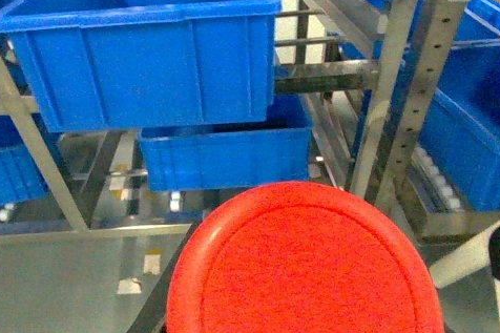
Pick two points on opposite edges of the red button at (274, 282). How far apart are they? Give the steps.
Physical size ≈ 4.1 cm
Edges: (171, 282), (432, 282)
Size in the image = 432 − 171 = 261 px
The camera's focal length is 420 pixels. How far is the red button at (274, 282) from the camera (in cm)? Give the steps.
Depth = focal length × physical size ÷ size in the image = 420 × 4.1 ÷ 261 = 6.6 cm
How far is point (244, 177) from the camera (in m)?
1.081
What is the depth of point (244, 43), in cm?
52.2
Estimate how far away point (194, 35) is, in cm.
51.5
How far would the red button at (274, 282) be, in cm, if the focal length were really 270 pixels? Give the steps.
Depth = focal length × physical size ÷ size in the image = 270 × 4.1 ÷ 261 = 4.2 cm
